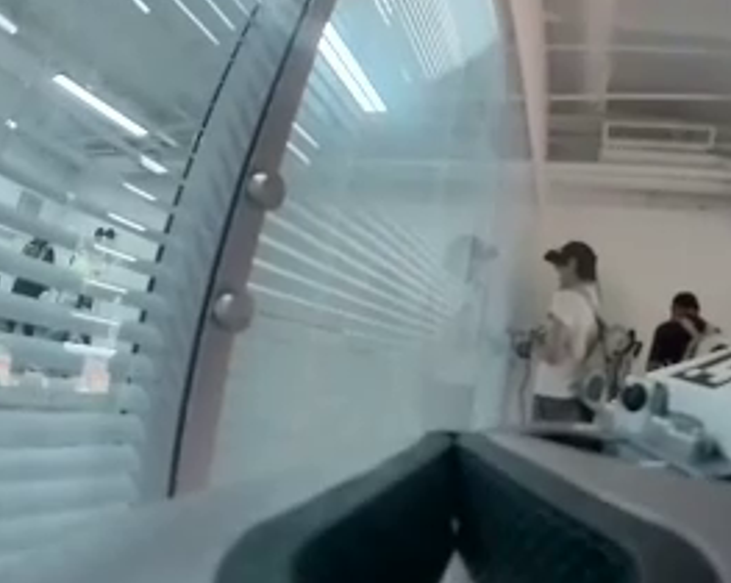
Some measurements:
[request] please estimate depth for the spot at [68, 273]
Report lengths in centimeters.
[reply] about 24.8 centimeters
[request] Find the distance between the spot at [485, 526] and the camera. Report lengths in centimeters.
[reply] about 9.5 centimeters
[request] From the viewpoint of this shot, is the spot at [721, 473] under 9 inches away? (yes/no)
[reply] yes
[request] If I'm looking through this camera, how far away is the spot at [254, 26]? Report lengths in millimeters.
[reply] about 342 millimeters
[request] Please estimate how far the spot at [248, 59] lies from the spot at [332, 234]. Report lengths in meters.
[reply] about 0.224 meters
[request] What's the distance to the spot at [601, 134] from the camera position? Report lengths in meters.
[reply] about 2.935 meters
